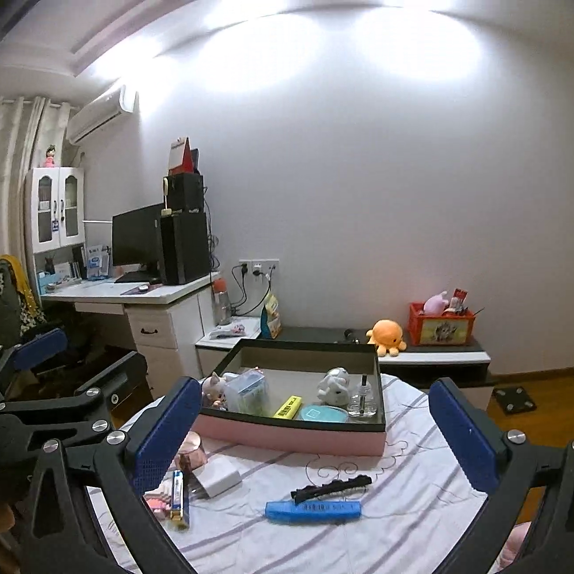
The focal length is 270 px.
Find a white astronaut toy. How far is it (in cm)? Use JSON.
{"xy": [335, 387], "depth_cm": 40.2}
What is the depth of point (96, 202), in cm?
158.4
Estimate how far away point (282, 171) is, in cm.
133.5
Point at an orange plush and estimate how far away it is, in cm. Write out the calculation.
Location: (387, 336)
Endpoints: (374, 323), (399, 353)
Size in pixels = sqrt((399 - 374)^2 + (353 - 323)^2) = 39 px
Physical size: about 18.1 cm
Depth = focal length * physical size / size in pixels = 270 * 18.1 / 39 = 125.3 cm
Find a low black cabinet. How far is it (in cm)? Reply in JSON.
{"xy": [434, 353], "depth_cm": 116.9}
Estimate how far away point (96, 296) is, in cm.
113.7
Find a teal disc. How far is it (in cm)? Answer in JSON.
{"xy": [319, 414], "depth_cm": 35.4}
